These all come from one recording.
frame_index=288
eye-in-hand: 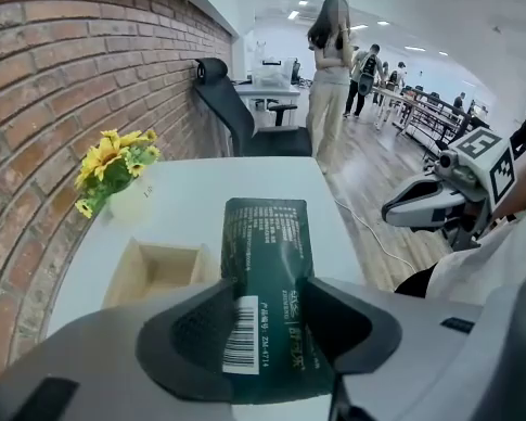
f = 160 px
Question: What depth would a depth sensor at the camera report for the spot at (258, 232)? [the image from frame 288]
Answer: 11.1 cm

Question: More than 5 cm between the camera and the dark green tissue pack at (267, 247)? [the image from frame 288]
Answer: yes

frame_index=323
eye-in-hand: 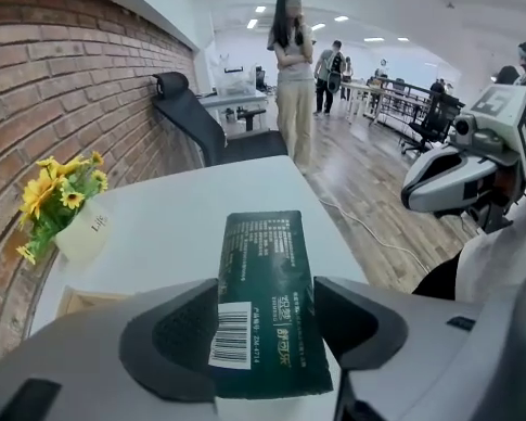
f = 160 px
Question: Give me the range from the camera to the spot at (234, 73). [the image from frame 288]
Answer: 209.7 cm

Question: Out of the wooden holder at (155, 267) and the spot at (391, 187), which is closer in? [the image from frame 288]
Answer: the wooden holder at (155, 267)

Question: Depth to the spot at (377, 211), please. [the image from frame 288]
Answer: 130.2 cm

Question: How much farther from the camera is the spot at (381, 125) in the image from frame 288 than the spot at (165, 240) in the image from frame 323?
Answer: 250.9 cm

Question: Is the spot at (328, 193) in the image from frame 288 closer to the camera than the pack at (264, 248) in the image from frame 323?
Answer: no

